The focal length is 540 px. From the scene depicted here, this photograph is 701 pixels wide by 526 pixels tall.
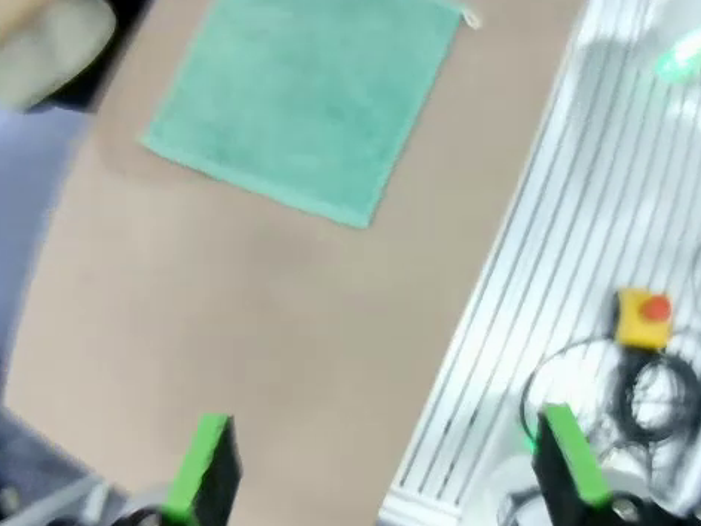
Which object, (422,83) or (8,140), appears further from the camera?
(8,140)

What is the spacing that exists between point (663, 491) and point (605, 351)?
0.850 feet

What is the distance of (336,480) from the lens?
2.117 feet

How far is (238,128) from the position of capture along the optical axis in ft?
2.280

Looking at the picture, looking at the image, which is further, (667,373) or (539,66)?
(667,373)

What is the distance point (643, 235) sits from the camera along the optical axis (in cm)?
74.5

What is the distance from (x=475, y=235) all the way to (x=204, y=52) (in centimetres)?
45.6

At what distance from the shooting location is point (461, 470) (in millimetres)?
762

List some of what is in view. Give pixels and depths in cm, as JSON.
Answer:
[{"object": "towel", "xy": [306, 79], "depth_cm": 68.8}]

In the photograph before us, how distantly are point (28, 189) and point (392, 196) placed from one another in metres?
1.683

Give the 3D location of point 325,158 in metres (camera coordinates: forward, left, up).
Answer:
(0.675, 0.032, 0.133)

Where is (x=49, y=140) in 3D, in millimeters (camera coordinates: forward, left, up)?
(1763, 1125, 457)

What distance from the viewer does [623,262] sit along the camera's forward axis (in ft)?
2.451

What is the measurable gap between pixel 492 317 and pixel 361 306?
0.228 metres

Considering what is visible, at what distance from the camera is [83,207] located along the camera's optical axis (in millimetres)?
722

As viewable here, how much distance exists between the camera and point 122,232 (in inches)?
27.91

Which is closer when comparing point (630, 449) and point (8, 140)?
point (630, 449)

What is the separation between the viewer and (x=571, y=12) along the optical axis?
0.648m
